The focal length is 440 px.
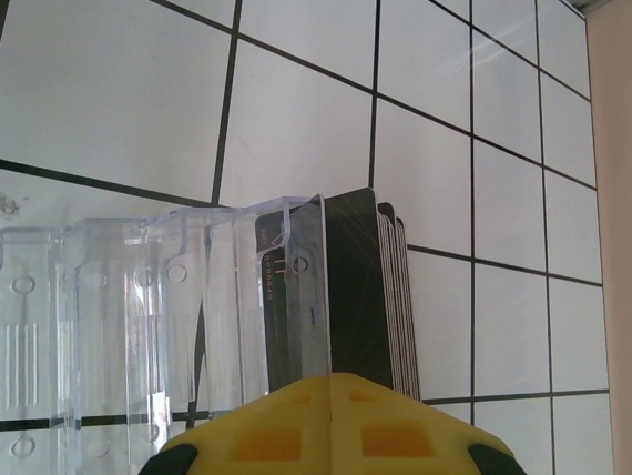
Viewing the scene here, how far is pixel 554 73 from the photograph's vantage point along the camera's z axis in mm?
430

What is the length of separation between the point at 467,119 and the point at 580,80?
0.696 feet

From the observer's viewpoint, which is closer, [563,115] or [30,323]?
[30,323]

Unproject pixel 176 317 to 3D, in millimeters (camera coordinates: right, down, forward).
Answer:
(-64, 37, 203)

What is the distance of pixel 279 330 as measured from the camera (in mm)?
136

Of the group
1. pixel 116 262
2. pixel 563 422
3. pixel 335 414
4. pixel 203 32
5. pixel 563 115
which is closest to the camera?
pixel 335 414

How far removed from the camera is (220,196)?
223 millimetres

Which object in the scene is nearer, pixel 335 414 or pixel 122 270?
pixel 335 414

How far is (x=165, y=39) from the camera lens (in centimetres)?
21.8

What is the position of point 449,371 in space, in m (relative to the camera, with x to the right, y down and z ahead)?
(0.091, 0.091, 0.295)

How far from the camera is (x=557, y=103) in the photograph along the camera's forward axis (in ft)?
1.390

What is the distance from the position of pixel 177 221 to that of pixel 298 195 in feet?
0.230

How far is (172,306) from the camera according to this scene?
0.202m

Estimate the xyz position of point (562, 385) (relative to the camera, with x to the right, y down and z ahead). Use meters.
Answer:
(0.210, 0.126, 0.366)

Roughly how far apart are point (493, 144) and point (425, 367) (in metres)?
0.192

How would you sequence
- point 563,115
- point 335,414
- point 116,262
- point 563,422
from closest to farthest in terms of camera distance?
point 335,414
point 116,262
point 563,422
point 563,115

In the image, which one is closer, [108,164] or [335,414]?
[335,414]

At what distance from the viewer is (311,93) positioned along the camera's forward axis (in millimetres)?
263

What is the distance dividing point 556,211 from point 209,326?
0.336 meters

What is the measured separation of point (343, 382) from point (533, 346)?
0.322 metres

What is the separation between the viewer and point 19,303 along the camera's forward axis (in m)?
0.171

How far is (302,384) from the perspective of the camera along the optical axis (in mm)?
85

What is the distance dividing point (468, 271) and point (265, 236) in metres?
0.219
